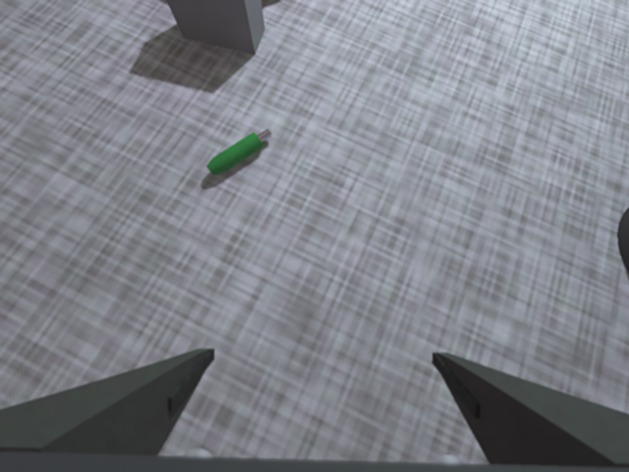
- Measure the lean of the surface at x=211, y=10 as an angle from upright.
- approximately 0 deg
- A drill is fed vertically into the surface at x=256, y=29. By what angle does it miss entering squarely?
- approximately 90 deg
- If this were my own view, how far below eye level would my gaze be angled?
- approximately 75 deg
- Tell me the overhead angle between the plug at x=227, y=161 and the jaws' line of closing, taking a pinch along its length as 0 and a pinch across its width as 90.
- approximately 40 deg
